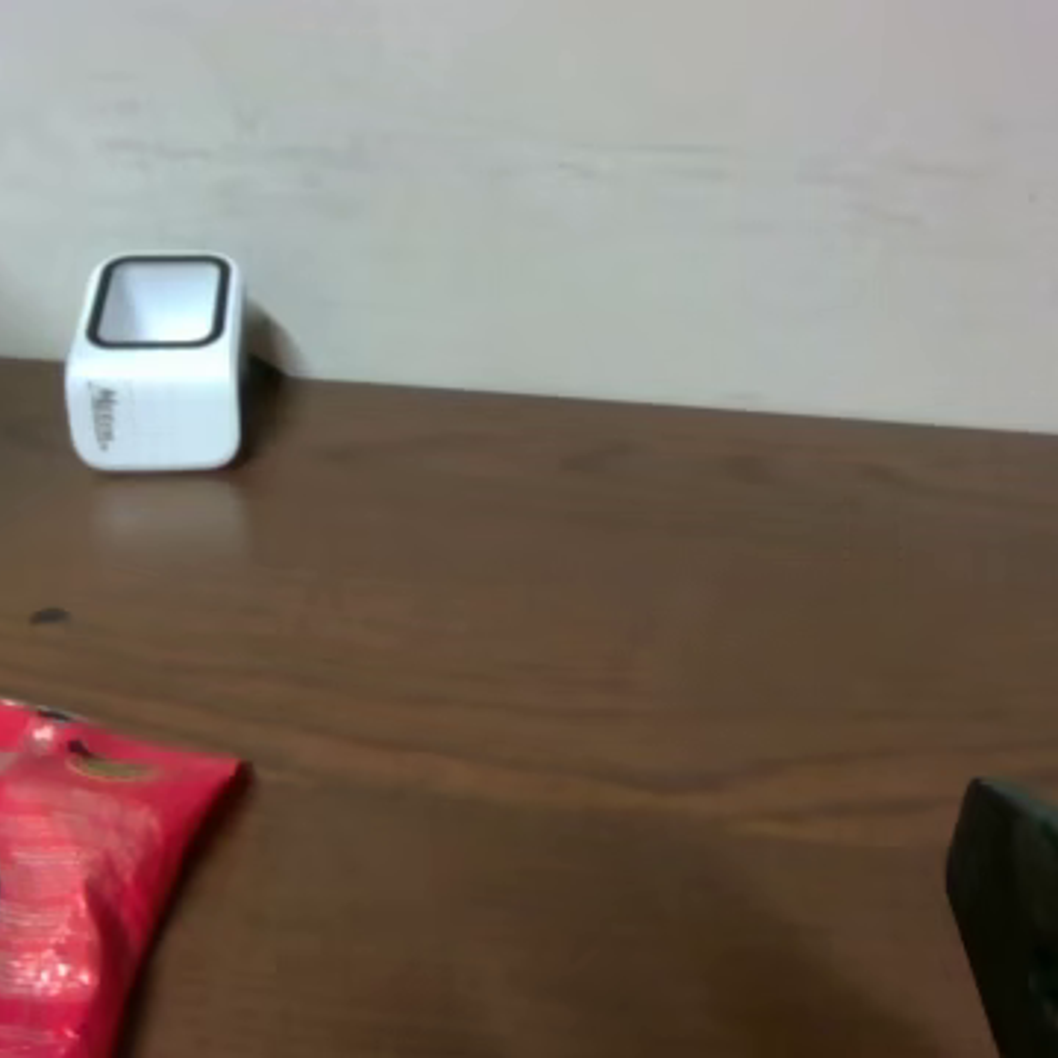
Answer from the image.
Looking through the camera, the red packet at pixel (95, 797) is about 27.1 cm away.
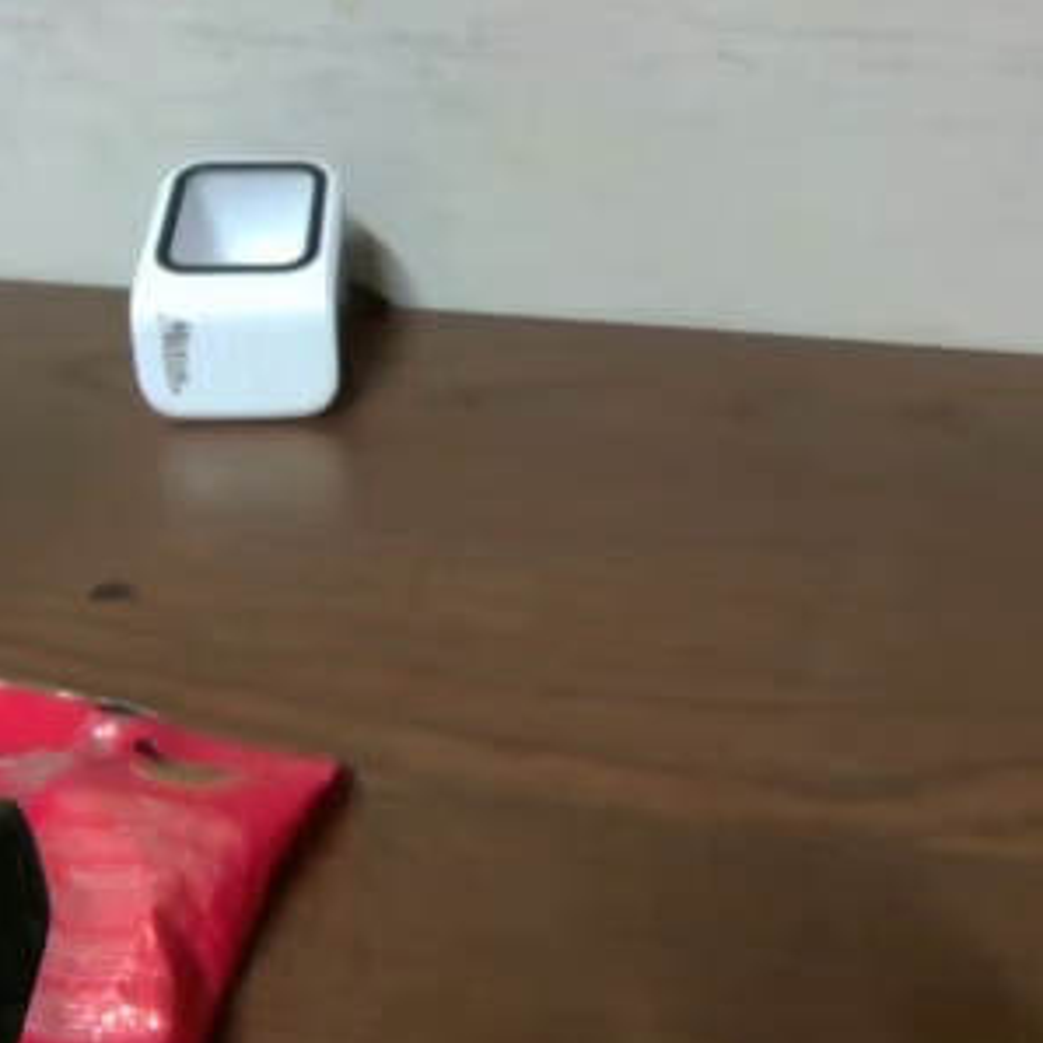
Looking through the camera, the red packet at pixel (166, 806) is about 27.1 cm away.
